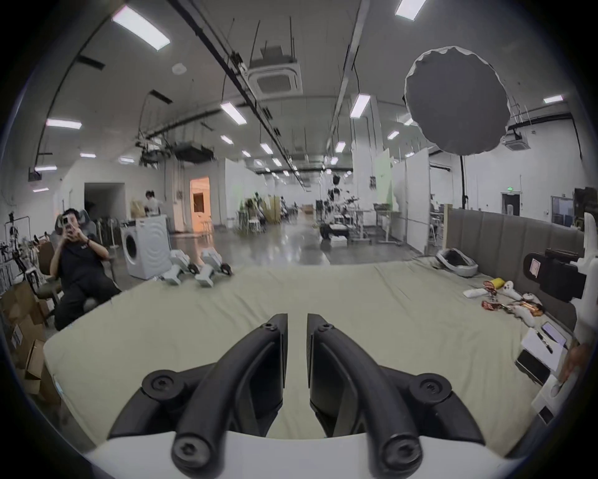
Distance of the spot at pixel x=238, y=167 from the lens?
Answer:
Roughly 7059 millimetres.
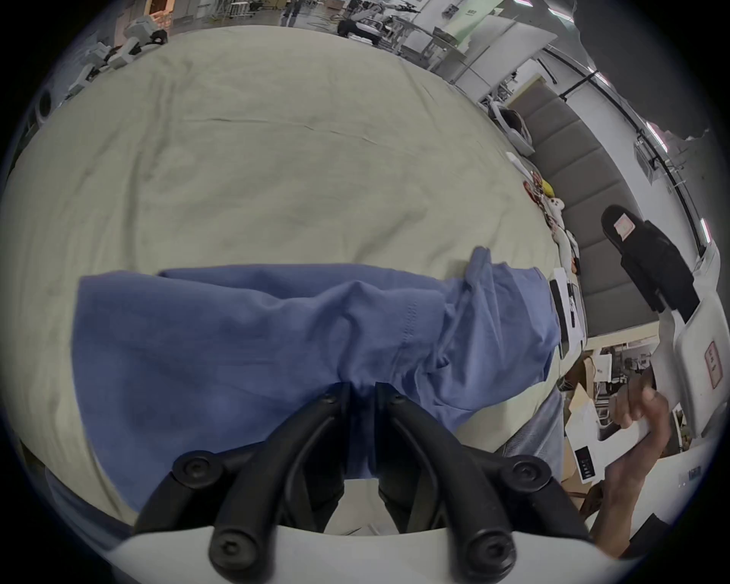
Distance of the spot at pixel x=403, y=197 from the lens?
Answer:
Roughly 195 millimetres.
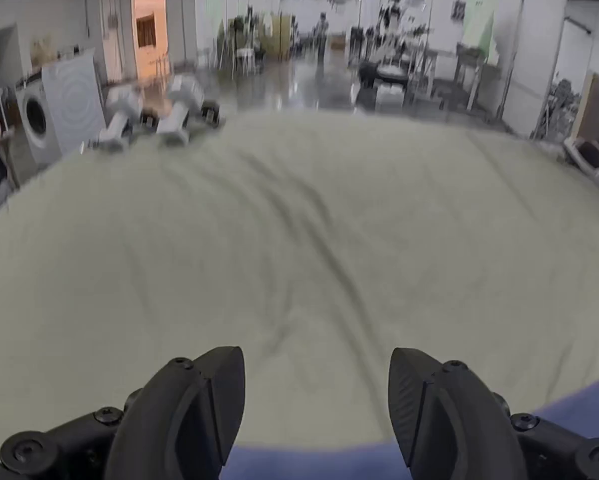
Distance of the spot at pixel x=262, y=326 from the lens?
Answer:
Roughly 306 millimetres.
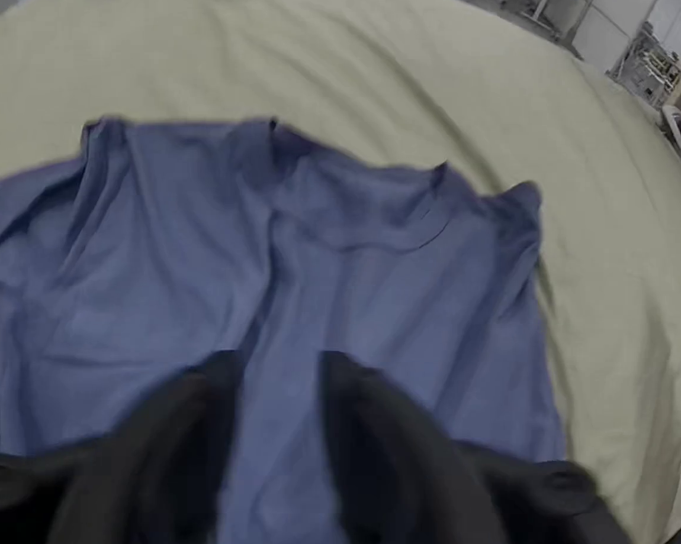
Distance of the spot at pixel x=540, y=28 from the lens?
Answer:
Roughly 2539 millimetres.
